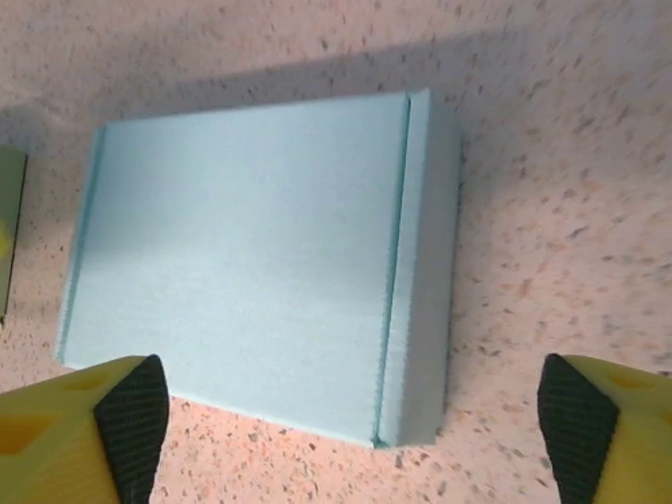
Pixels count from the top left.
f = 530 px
1. Give the pixel coordinates of the whole box.
249,256
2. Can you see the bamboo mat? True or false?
false
